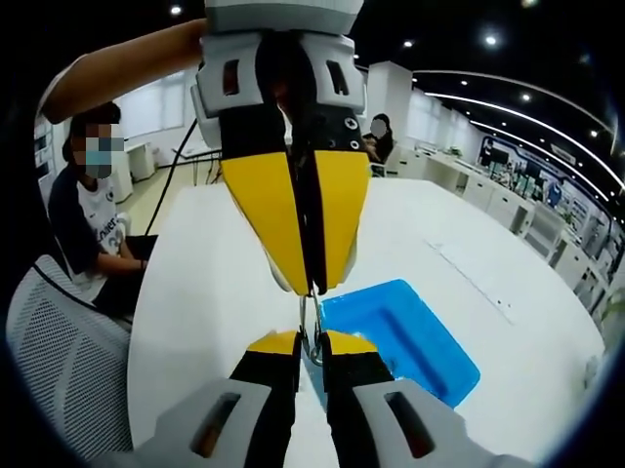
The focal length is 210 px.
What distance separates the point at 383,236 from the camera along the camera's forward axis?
16.95 inches

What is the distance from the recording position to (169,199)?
2.17 m

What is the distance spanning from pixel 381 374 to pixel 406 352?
0.615ft

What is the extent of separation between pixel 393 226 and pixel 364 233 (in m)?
0.09

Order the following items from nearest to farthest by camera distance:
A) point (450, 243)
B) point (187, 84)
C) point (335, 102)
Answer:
point (335, 102)
point (450, 243)
point (187, 84)

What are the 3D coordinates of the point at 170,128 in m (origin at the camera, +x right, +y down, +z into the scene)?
(-2.971, -2.270, 3.040)

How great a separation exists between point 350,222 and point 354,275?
26.5 cm

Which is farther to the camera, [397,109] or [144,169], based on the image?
[397,109]

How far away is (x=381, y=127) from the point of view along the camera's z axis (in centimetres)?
201.6

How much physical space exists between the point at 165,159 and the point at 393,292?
4794mm

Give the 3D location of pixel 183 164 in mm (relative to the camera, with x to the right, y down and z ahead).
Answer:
(-2776, -1562, 3528)

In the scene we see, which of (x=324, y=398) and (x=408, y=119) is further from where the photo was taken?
(x=408, y=119)

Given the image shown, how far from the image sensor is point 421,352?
0.651 ft

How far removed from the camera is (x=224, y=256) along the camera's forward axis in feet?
1.07

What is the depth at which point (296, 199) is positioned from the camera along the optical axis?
2.49 inches

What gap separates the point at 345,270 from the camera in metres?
0.07

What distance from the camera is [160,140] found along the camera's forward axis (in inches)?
120.18
